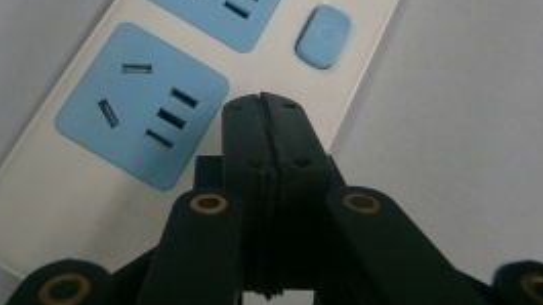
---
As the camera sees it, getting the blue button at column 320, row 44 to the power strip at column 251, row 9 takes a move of 2.0 cm to the left, 1.0 cm up and 0.1 cm forward.
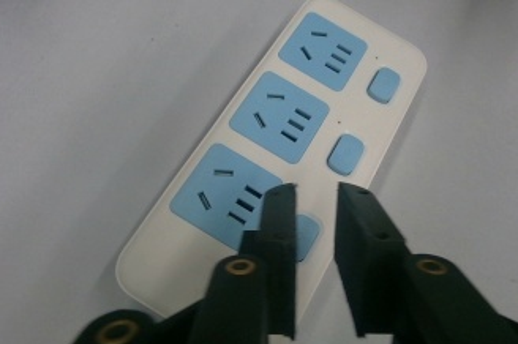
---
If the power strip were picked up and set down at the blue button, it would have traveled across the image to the right.
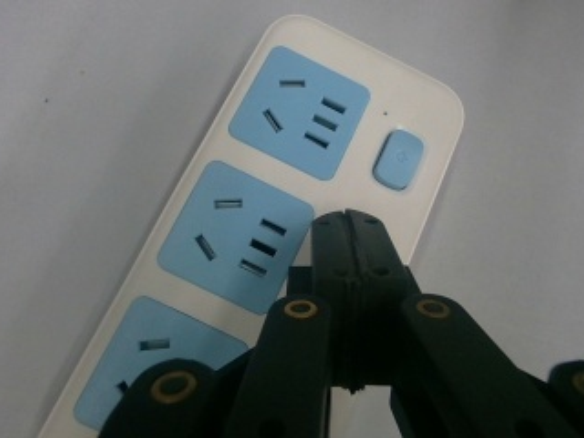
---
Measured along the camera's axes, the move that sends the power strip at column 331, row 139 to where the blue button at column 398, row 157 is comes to 2.0 cm to the right, 0.5 cm down and 0.0 cm forward.
